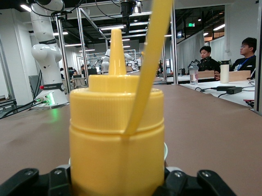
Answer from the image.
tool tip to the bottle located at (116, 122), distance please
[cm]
9.9 cm

